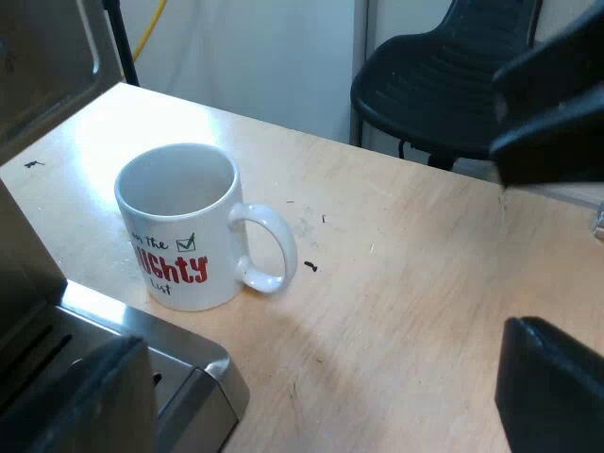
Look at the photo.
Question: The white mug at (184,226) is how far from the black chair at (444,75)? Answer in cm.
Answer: 74.5 centimeters

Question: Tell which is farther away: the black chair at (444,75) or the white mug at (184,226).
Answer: the black chair

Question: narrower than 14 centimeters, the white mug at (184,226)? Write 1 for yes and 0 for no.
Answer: 1

